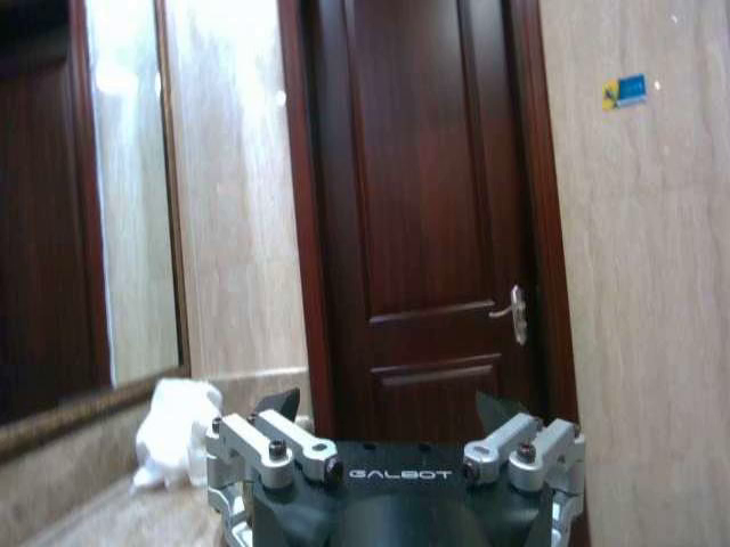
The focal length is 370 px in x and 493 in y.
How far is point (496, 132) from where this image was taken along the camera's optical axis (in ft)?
4.106

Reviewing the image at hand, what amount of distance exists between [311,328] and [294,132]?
0.487 m

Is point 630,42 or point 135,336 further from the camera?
point 135,336

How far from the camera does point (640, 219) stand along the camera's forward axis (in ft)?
3.721

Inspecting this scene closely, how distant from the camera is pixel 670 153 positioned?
3.695ft

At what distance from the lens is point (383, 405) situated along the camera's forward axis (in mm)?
1306

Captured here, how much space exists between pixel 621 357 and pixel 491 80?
78.2cm

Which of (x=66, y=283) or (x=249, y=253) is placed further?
(x=66, y=283)

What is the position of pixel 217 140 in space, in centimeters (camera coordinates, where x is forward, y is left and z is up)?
(130.5, 52.8, 35.8)

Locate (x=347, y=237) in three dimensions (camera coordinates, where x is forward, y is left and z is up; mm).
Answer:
(1326, 75, 105)

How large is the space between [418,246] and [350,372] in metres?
0.406

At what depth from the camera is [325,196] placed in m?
1.330

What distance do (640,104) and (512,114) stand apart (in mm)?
365

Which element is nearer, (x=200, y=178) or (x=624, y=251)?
(x=624, y=251)

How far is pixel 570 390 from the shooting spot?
3.700ft

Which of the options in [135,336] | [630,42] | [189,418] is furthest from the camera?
[135,336]

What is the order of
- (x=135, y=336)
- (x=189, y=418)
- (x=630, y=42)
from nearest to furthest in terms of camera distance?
(x=189, y=418), (x=630, y=42), (x=135, y=336)

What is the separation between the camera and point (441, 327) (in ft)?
4.205

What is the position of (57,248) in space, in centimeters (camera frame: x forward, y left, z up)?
(145.6, 121.3, 8.1)

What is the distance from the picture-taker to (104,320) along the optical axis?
52.55 inches

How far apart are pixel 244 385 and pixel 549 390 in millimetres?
986

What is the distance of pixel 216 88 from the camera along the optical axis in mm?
1307

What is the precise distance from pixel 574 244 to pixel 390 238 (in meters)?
0.582
